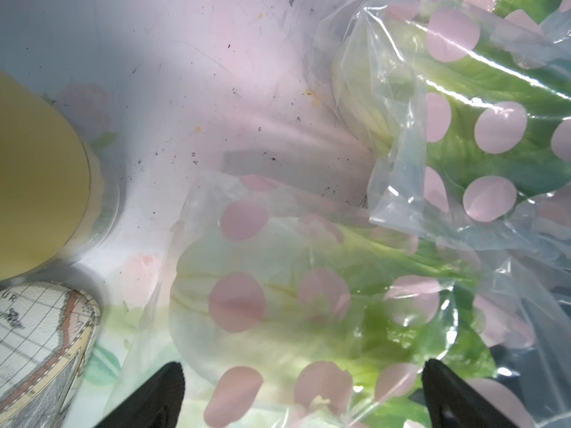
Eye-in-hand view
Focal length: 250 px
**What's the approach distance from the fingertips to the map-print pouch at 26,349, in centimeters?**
4.0 centimeters

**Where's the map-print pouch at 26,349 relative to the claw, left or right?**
left

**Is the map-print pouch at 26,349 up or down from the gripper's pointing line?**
down

